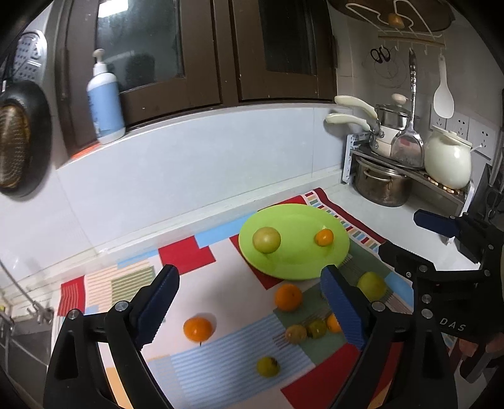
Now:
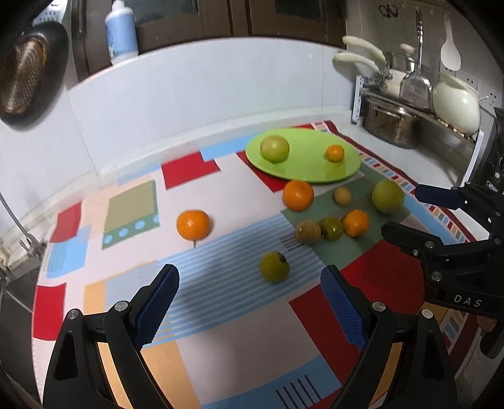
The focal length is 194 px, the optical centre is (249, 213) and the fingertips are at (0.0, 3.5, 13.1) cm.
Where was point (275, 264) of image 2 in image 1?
[268, 366]
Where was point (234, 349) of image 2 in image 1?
out of view
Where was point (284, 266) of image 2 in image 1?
[276, 368]
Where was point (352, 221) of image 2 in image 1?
[334, 322]
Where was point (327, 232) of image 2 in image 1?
[312, 334]
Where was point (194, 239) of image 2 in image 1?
[199, 340]
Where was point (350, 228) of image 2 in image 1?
[332, 327]
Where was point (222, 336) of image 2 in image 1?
out of view
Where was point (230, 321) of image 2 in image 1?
[233, 404]
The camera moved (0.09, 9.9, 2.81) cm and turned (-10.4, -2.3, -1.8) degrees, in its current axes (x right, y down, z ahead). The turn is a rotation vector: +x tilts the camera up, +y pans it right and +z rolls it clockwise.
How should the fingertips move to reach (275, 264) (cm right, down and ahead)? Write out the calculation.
Same point in image 1: (268, 366)
Lens distortion: too large to triangulate
Depth ≈ 17.1 cm
Right of the camera = (x - centre x) · depth / focal length = (275 - 249) · 17.1 / 194 = 2.3 cm
Down from the camera = (y - centre y) · depth / focal length = (264 - 213) · 17.1 / 194 = 4.5 cm
Offset = (right, down, depth) - fingertips = (2.3, 4.5, 17.1) - (0.0, 3.5, 13.1) = (2.3, 1.0, 4.0) cm
If I closed now, would that point be between the fingertips? no
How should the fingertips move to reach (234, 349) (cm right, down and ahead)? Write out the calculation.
Same point in image 1: out of view, so can't triangulate
Depth ≈ 13.7 cm
Right of the camera ≈ -1.3 cm
Down from the camera ≈ 11.7 cm
Offset = (right, down, depth) - fingertips = (-1.3, 11.7, 13.7) - (0.0, 3.5, 13.1) = (-1.3, 8.2, 0.6) cm
If I closed now, would that point be between the fingertips? no
